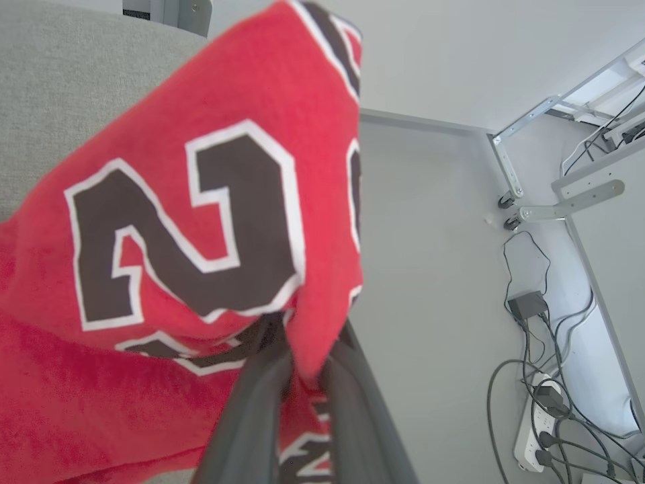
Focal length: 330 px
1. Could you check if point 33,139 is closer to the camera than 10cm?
No
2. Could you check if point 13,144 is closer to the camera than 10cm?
No
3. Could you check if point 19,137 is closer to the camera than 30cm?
Yes
